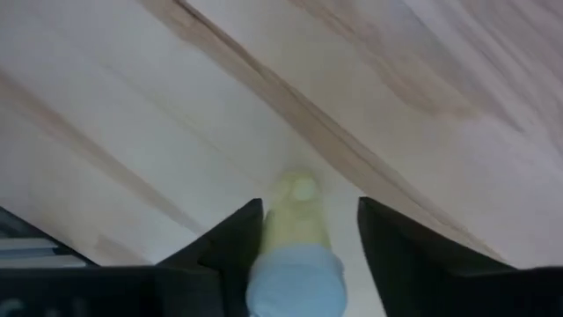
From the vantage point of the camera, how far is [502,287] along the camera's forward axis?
4.3 centimetres

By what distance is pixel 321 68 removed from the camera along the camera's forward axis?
112 mm

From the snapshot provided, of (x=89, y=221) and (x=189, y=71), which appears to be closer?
(x=189, y=71)

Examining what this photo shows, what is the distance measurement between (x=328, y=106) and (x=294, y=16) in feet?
0.121

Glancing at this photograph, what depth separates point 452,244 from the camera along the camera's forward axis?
68 mm

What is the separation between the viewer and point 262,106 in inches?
4.72

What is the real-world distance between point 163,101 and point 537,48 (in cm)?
14.6

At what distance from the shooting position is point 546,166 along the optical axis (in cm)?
11.7

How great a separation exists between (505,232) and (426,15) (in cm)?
10.2

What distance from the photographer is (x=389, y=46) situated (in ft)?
0.350

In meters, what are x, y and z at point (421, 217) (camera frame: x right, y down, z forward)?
(0.063, 0.026, 0.131)

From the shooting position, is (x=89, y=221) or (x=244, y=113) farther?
(x=89, y=221)

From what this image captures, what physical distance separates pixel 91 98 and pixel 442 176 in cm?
15.8

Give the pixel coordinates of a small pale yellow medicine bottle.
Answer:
(298, 221)

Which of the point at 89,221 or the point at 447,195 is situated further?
the point at 89,221

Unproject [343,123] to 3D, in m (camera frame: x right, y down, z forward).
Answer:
(0.025, -0.016, 0.119)

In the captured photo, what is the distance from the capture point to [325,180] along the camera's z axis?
0.423 ft

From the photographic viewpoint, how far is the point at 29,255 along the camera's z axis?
14.5cm
